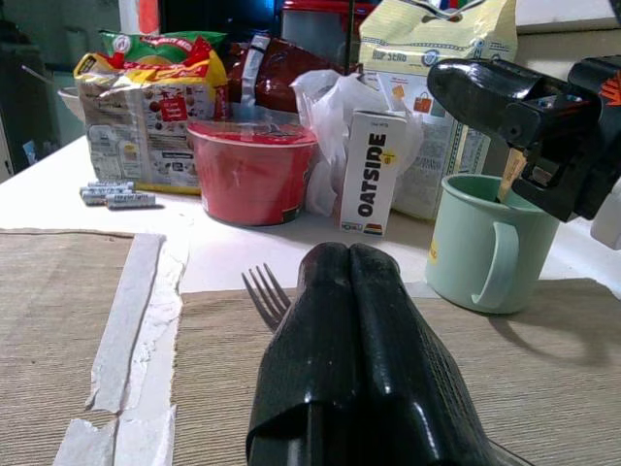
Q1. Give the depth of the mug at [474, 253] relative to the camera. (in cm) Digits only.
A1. 26.5

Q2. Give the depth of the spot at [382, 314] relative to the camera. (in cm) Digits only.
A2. 6.7

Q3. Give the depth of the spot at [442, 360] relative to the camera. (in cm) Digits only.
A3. 6.4

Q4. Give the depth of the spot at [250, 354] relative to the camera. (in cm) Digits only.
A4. 22.1

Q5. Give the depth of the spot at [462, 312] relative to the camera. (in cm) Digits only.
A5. 27.9

